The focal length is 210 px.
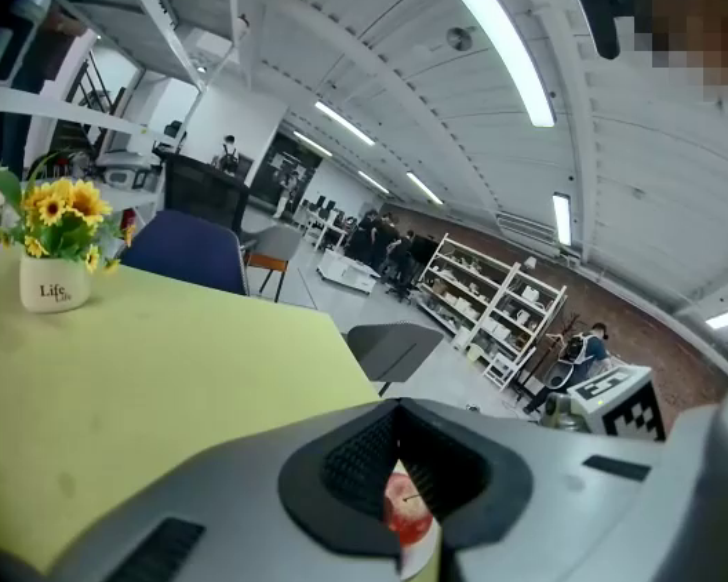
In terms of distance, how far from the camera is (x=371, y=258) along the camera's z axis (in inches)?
174.99

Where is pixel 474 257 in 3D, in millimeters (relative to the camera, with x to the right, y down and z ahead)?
(2452, -776, 4203)

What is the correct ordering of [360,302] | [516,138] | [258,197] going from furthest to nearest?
[258,197], [360,302], [516,138]

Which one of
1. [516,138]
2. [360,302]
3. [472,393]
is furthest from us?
[360,302]

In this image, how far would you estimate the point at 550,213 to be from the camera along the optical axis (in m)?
2.498

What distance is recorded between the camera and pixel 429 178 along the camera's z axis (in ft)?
13.849

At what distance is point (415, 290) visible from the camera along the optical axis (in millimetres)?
4886

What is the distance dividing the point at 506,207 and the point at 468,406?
12.141 ft

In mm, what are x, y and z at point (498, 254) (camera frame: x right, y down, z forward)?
(2910, -829, 3950)

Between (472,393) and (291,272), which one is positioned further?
(291,272)

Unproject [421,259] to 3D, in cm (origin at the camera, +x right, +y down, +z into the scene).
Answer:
(134.7, -74.8, 478.3)

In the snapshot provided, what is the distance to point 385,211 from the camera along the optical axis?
16.582ft

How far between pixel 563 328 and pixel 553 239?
1.667 metres

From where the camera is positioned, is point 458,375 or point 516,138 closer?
point 516,138

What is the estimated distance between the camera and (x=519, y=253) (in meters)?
3.668

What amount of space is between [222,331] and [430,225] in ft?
17.738

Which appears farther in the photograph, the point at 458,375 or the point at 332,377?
the point at 458,375

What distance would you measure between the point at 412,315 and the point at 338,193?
3.310 meters

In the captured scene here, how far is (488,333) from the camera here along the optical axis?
346.9cm

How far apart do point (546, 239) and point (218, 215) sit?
4565 mm

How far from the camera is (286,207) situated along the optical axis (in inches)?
188.72

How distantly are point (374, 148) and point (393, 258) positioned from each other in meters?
2.592

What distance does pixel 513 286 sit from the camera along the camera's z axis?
346.8 cm
